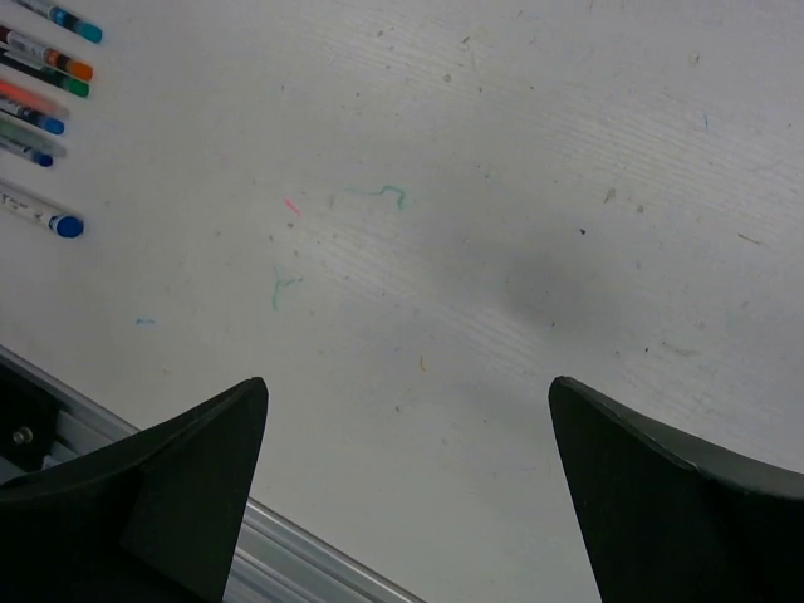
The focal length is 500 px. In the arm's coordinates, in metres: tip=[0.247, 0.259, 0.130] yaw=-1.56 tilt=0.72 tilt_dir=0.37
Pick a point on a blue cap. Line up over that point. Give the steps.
Blue cap: pixel (68, 226)
Spot straight below the gripper: (477, 298)
Error right in the image: about -0.269 m
Error up in the image: about 0.036 m
Image right, in the arm's axes = (cos(yaw), sin(yaw)) = (cos(-1.56), sin(-1.56)) = (0.011, -1.000)
Image up, in the arm's axes = (-sin(yaw), cos(yaw)) = (1.000, 0.011)
Move = error right * image right + error up * image up = -0.269 * (0.011, -1.000) + 0.036 * (1.000, 0.011) = (0.033, 0.269) m
Goal = tip + move = (0.247, 0.259) + (0.033, 0.269) = (0.280, 0.528) m
Distance to move = sqrt(0.033^2 + 0.269^2) = 0.271 m
Lined up before moving (within 0.02 m)? 0.271 >= 0.02, so no
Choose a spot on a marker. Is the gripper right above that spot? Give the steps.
Marker: pixel (77, 68)
Spot straight below the gripper: (477, 298)
Error right in the image: about -0.247 m
Error up in the image: about 0.131 m
Image right, in the arm's axes = (cos(yaw), sin(yaw)) = (cos(-1.56), sin(-1.56)) = (0.011, -1.000)
Image up, in the arm's axes = (-sin(yaw), cos(yaw)) = (1.000, 0.011)
Move = error right * image right + error up * image up = -0.247 * (0.011, -1.000) + 0.131 * (1.000, 0.011) = (0.128, 0.248) m
Goal = tip + move = (0.247, 0.259) + (0.128, 0.248) = (0.375, 0.507) m
Distance to move = sqrt(0.128^2 + 0.248^2) = 0.279 m
Lined up (within 0.02 m)? 0.279 >= 0.02, so no
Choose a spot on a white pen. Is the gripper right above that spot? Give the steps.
White pen: pixel (18, 201)
Spot straight below the gripper: (477, 298)
Error right in the image: about -0.315 m
Error up in the image: about 0.052 m
Image right, in the arm's axes = (cos(yaw), sin(yaw)) = (cos(-1.56), sin(-1.56)) = (0.011, -1.000)
Image up, in the arm's axes = (-sin(yaw), cos(yaw)) = (1.000, 0.011)
Move = error right * image right + error up * image up = -0.315 * (0.011, -1.000) + 0.052 * (1.000, 0.011) = (0.049, 0.316) m
Goal = tip + move = (0.247, 0.259) + (0.049, 0.316) = (0.296, 0.575) m
Distance to move = sqrt(0.049^2 + 0.316^2) = 0.320 m
Lined up (within 0.02 m)? 0.320 >= 0.02, so no
